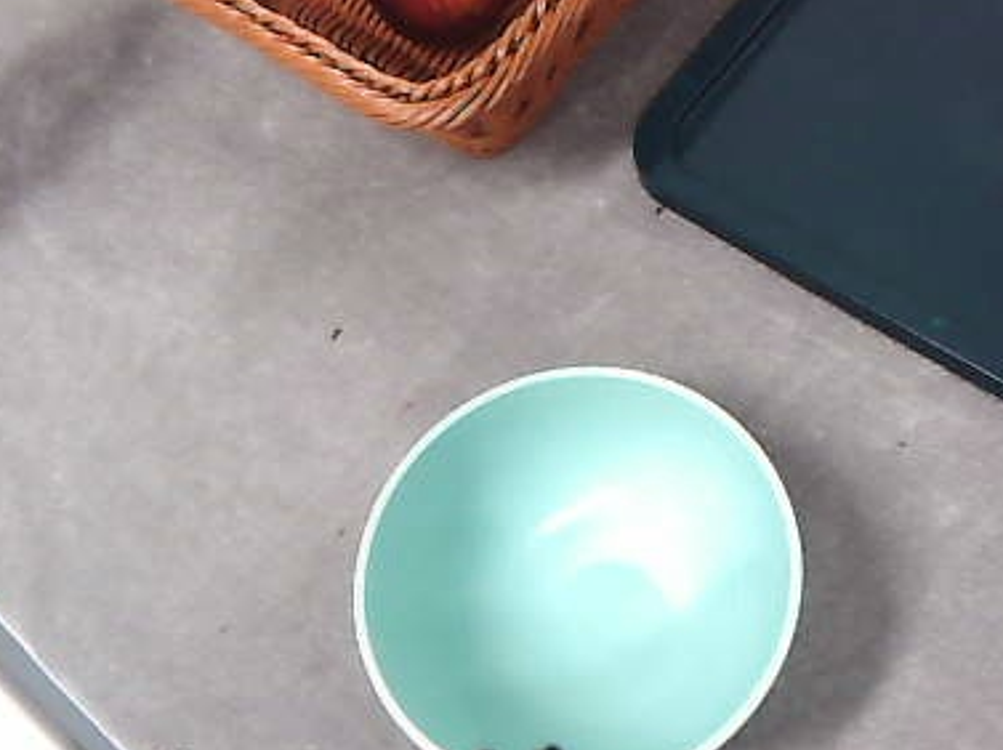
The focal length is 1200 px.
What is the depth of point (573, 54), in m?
0.43
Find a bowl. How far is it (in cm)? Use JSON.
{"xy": [578, 559], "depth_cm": 37.3}
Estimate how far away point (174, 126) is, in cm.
48.8
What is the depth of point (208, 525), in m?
0.41
